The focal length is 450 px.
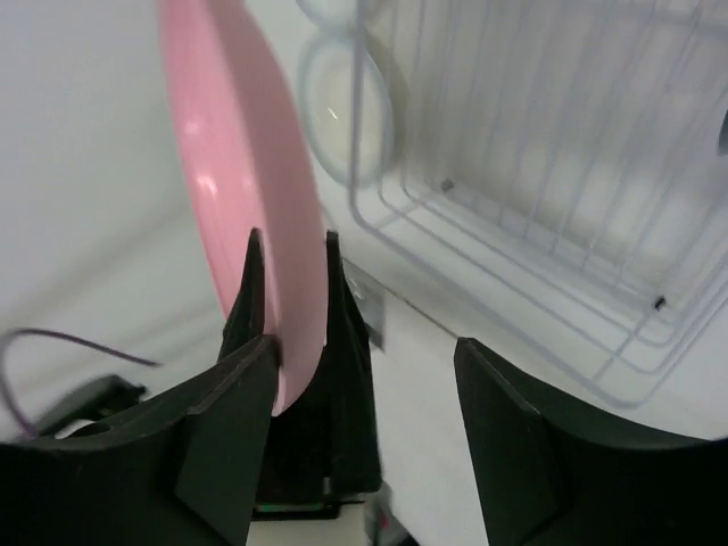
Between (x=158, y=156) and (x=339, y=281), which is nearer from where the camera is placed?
(x=339, y=281)

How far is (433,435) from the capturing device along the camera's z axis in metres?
0.734

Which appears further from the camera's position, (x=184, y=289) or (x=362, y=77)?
(x=184, y=289)

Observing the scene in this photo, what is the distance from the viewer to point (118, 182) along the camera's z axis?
0.784 m

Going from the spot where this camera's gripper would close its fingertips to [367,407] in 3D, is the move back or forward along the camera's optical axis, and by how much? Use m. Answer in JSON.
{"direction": "forward", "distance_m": 0.062}

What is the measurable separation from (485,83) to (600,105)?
0.109 metres

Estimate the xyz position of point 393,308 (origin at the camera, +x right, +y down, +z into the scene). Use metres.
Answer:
(0.031, 0.046, 0.678)

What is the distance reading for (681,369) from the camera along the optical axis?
1.234 feet

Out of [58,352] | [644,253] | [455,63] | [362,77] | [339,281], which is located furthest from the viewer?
[58,352]

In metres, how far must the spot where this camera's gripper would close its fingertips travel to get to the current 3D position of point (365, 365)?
0.111

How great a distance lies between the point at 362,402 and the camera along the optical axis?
0.211 meters

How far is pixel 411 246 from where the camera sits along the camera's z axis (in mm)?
586

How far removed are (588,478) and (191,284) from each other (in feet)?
3.357

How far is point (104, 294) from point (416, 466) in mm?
688

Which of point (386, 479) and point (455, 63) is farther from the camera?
point (386, 479)

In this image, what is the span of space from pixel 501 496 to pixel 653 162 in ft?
1.062

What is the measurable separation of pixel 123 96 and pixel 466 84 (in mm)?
589

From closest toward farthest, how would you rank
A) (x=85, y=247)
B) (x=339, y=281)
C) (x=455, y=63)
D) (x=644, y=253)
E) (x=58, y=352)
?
1. (x=339, y=281)
2. (x=644, y=253)
3. (x=455, y=63)
4. (x=85, y=247)
5. (x=58, y=352)

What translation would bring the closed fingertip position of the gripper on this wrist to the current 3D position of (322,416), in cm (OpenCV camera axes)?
(-2.1, 4.6, 6.9)

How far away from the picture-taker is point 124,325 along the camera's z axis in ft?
3.053

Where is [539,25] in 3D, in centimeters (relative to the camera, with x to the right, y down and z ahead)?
(13.3, -20.1, 35.2)

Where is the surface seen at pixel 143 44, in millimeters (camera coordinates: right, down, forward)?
(-364, -373, 706)

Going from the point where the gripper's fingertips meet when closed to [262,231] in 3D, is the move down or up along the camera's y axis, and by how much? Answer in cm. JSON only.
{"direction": "up", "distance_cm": 3.5}

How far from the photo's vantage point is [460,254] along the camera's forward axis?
51.9cm

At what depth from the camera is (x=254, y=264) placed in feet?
0.701

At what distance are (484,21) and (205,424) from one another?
414 mm

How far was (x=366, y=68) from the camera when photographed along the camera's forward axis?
48.9 cm
